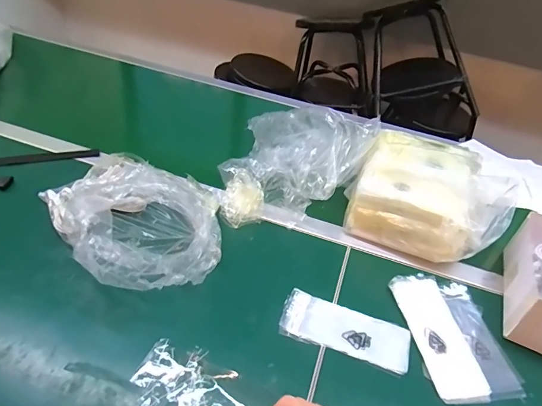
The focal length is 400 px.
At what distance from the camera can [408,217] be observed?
0.629 m

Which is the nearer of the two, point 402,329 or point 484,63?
point 402,329

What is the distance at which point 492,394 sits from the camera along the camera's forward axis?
1.620ft

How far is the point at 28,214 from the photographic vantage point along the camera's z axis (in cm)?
63.6

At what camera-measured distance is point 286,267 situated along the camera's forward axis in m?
0.614

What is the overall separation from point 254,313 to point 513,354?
364mm

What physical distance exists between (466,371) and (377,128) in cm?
44.2

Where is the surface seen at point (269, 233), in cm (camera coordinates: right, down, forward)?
(-0.2, 5.2, 67.3)

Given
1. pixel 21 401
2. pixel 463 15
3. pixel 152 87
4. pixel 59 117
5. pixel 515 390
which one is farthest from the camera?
pixel 152 87

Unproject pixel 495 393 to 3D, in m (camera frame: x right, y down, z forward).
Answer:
(0.281, 0.238, 0.496)

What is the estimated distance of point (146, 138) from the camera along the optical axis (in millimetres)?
2216

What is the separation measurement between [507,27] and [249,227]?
5.305 ft

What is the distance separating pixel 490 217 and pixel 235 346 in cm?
42.4

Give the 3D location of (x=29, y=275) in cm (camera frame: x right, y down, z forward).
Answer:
(-33.8, 10.2, 56.2)

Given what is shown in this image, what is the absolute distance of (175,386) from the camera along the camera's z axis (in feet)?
1.542

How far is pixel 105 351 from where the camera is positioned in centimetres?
49.9

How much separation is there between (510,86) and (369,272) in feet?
5.270

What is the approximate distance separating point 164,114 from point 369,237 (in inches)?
69.13

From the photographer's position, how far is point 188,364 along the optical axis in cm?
49.0

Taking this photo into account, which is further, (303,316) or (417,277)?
(417,277)

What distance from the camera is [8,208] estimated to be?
65.0 centimetres

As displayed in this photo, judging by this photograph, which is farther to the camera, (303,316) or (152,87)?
(152,87)

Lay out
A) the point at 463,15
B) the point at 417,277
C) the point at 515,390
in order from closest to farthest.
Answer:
the point at 515,390
the point at 417,277
the point at 463,15
